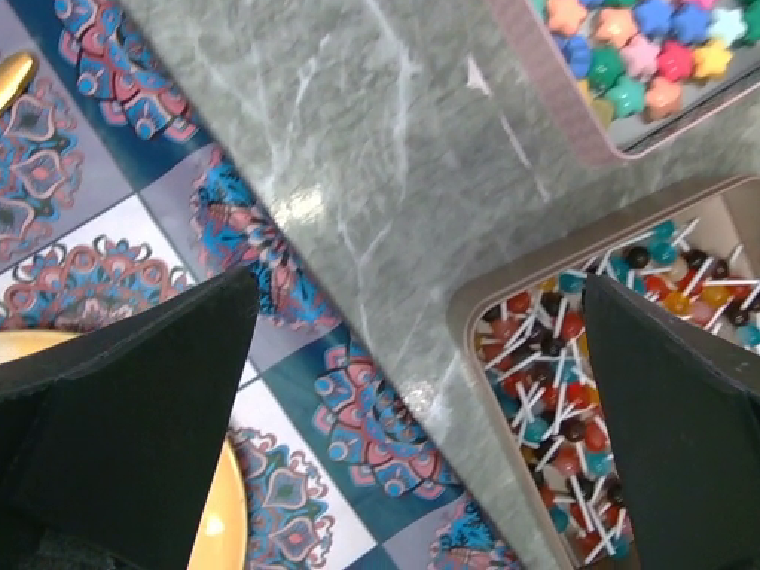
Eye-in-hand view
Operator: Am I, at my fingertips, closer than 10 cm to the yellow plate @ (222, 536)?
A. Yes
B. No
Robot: B
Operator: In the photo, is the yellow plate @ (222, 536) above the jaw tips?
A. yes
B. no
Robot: B
